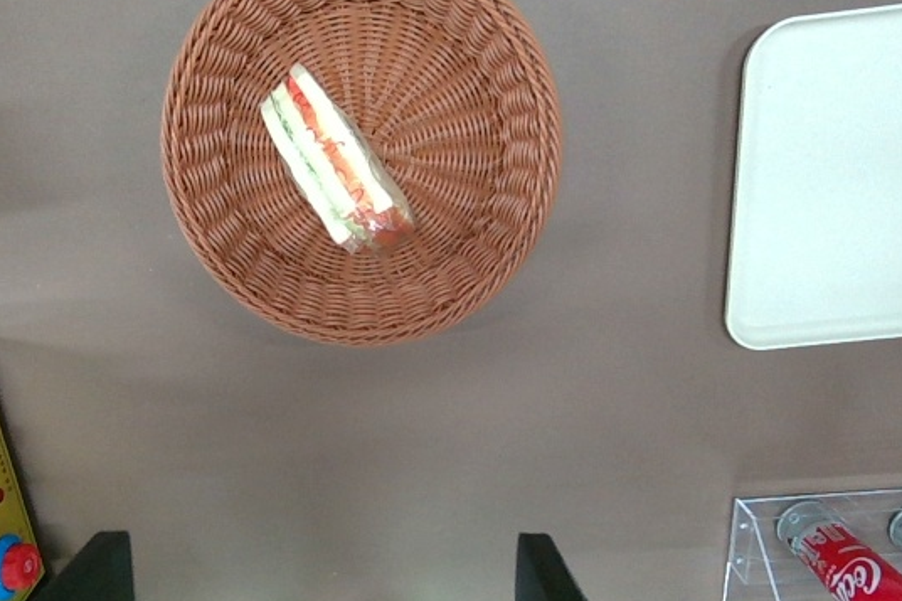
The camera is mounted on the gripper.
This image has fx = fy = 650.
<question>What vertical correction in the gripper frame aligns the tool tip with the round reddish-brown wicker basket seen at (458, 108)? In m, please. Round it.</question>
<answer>up: 0.17 m</answer>
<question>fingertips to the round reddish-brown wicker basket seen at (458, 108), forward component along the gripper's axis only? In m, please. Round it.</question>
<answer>0.37 m</answer>
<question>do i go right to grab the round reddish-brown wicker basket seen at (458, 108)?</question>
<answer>yes</answer>
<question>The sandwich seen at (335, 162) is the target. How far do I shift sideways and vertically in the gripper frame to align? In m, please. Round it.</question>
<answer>left: 0.01 m, up: 0.12 m</answer>
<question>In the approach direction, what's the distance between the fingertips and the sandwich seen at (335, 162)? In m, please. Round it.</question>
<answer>0.30 m</answer>
